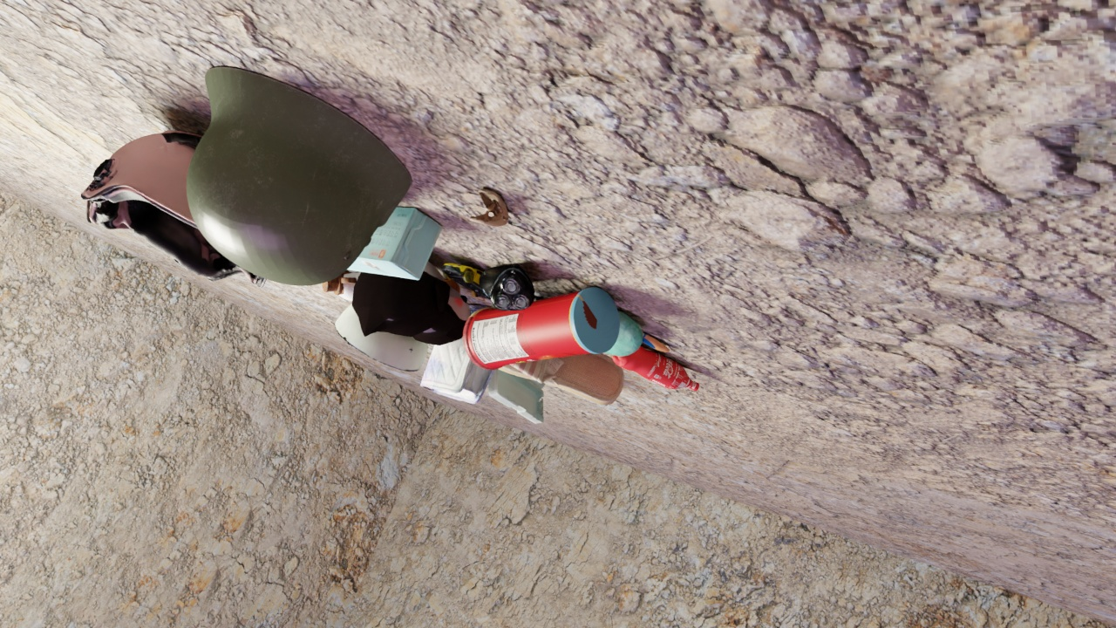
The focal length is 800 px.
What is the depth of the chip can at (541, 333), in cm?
103.9
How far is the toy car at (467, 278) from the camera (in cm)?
111.8
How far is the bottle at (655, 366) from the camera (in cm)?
118.1
